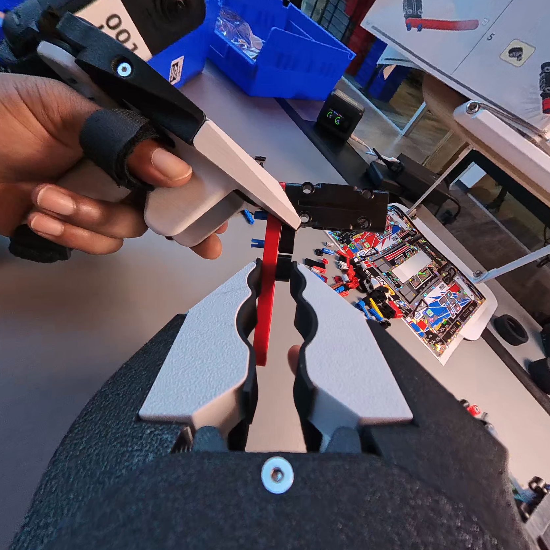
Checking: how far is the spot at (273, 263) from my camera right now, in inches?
5.6 in
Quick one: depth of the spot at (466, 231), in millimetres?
2514 mm
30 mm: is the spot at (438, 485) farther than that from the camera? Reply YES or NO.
YES
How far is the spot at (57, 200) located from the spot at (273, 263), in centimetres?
10.9 cm
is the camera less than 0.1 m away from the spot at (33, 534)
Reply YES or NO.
YES
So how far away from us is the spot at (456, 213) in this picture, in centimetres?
52.4 cm
